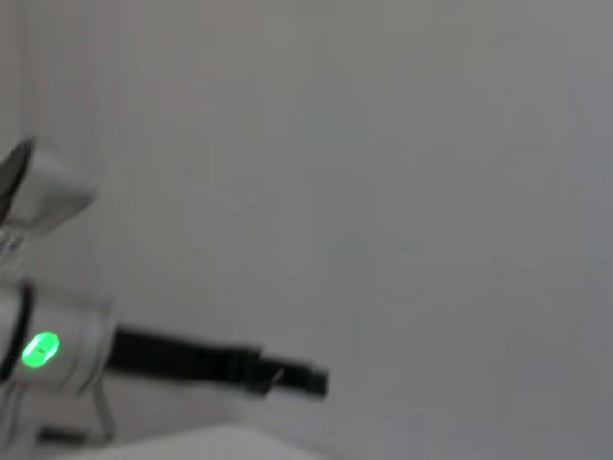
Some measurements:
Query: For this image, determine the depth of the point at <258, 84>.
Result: ~70 cm.
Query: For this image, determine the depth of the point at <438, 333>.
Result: ~53 cm.
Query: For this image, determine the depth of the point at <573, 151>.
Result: ~44 cm.
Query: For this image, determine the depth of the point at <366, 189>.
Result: ~59 cm.
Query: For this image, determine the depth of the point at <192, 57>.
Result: ~79 cm.
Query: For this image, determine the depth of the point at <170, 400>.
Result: ~86 cm.
